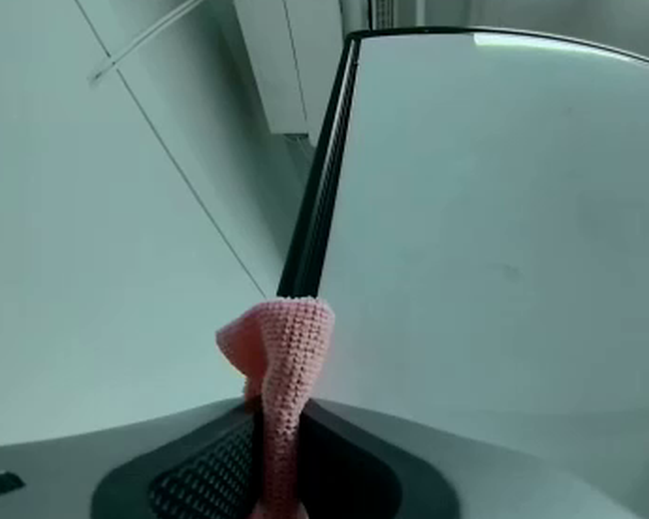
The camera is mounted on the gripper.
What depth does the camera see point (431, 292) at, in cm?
12.7 centimetres
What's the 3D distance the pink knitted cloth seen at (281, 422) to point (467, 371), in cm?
7.6 centimetres
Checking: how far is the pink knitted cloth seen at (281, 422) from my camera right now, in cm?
8.4 centimetres
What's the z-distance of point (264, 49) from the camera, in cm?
130.3 centimetres
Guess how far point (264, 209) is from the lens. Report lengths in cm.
225.5 centimetres
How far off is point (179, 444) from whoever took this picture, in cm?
6.1 centimetres
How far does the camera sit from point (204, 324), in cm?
149.4 centimetres
